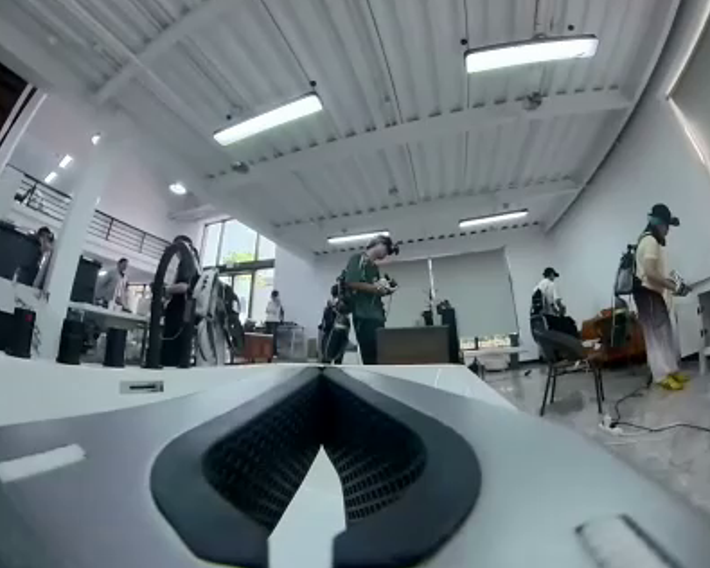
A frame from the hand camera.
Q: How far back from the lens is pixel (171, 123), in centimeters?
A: ~222.1 centimeters
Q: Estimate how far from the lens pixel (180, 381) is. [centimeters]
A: ~59.7 centimeters
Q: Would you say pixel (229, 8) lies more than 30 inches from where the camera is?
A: yes
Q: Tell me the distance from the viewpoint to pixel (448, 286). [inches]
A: ~194.1 inches
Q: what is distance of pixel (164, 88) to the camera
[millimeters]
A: ~1621 millimeters
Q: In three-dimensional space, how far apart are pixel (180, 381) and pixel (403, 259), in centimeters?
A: ~477.2 centimeters
